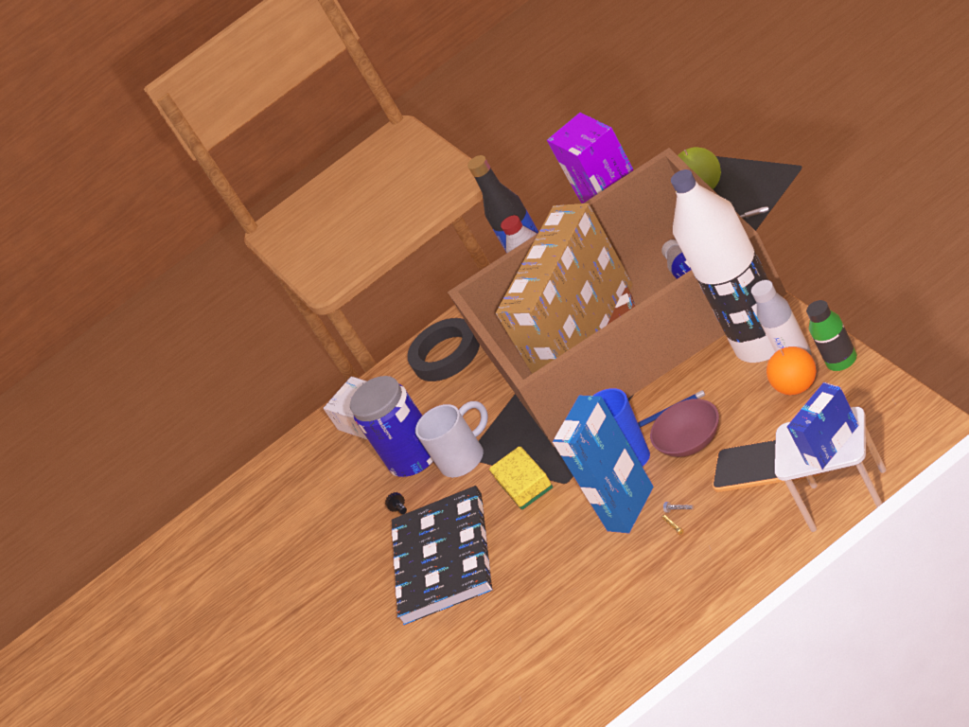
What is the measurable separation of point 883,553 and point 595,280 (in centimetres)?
91.7

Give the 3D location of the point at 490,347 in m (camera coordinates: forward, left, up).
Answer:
(3.132, -0.009, 0.022)

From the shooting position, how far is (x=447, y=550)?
3020 mm

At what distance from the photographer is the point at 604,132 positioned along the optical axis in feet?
10.911

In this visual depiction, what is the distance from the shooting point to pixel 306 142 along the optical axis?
547.6 centimetres

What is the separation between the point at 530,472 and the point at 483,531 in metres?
0.105

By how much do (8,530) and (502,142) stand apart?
4.793ft

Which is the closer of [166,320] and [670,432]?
[670,432]

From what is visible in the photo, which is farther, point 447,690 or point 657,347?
point 657,347

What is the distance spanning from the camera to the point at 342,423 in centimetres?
332.7

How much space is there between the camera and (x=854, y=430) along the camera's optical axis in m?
2.695

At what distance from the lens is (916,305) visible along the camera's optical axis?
13.570ft

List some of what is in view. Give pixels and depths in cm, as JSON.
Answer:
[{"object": "bolt", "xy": [396, 503], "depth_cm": 314.0}, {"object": "jar", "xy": [391, 425], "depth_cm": 313.1}]

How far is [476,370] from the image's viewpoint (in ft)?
10.868

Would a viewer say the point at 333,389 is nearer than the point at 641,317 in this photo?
No

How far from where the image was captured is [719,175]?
10.994ft

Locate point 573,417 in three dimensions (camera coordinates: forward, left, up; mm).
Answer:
(2840, -117, -71)

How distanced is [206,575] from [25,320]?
2.228 meters
